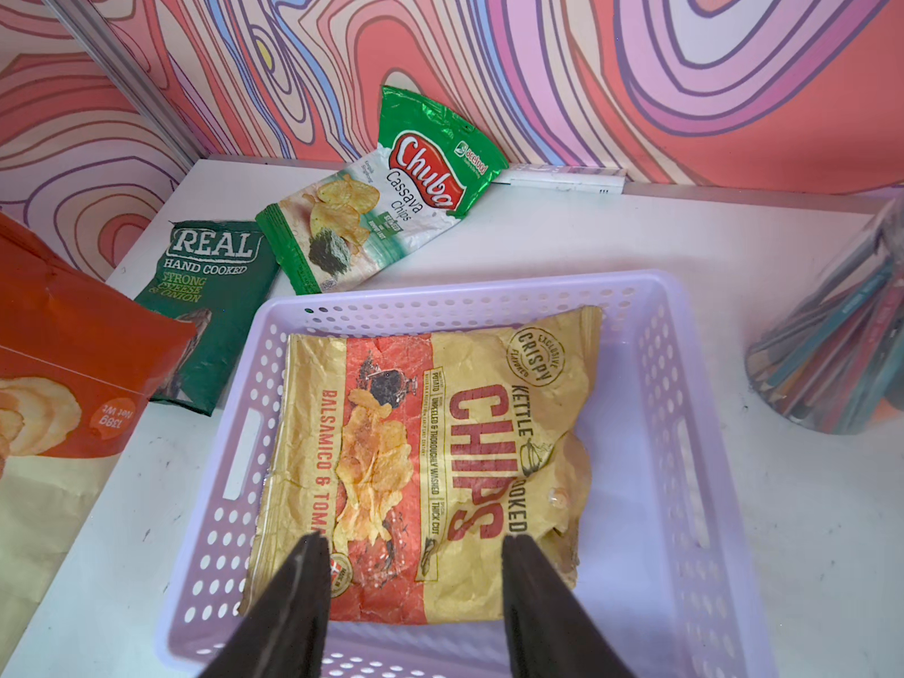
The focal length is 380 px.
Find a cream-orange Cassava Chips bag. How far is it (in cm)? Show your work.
Location: (431, 455)
Endpoints: (275, 450), (590, 472)
Span in the image = √((590 − 275)² + (472 − 450)²) = 316 px
Actual span ≈ 25.5 cm
Distance = focal length × actual span ÷ span in the image = 380 × 25.5 ÷ 316 = 30.7 cm
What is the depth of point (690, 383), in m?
0.234
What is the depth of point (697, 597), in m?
0.224
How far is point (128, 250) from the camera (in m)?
0.642
